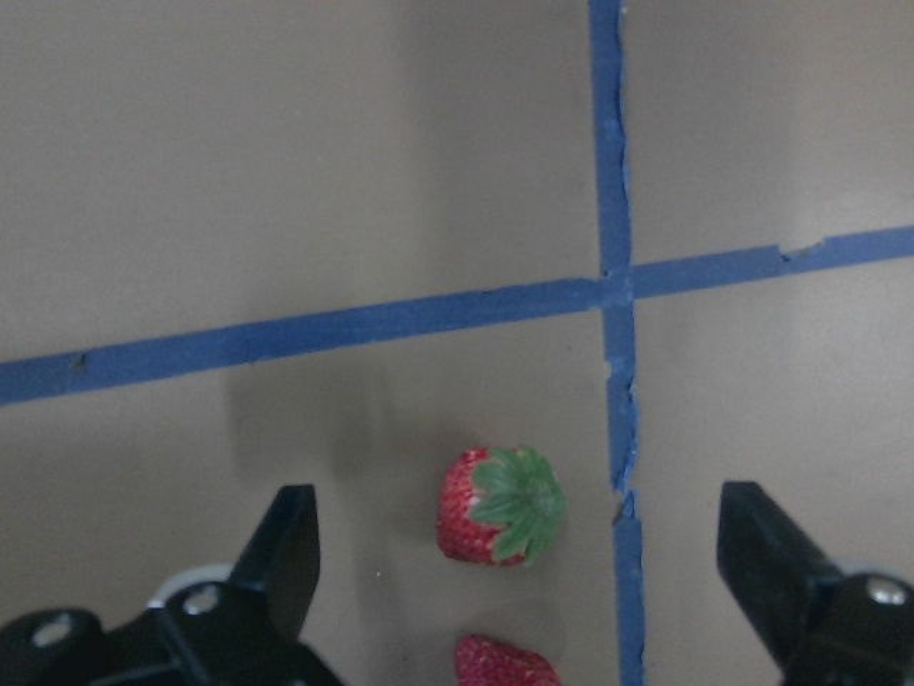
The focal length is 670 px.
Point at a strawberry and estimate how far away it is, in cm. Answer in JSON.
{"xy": [503, 500], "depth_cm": 16.2}
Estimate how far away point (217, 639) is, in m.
0.092
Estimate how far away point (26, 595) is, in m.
0.163
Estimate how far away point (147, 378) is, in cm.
16.0
